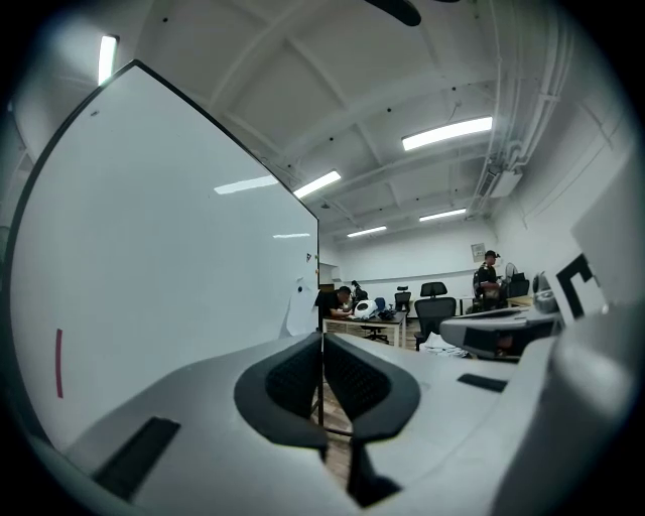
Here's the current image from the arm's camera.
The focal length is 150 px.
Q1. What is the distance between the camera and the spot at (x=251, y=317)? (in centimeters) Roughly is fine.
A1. 48 cm

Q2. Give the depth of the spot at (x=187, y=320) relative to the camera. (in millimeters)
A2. 279 mm

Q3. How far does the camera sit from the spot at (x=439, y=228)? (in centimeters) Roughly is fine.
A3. 453 cm

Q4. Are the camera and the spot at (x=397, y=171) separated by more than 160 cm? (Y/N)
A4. Y

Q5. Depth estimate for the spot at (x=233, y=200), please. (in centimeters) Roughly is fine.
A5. 44 cm

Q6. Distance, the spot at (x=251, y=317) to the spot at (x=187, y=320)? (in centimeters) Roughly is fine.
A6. 22 cm

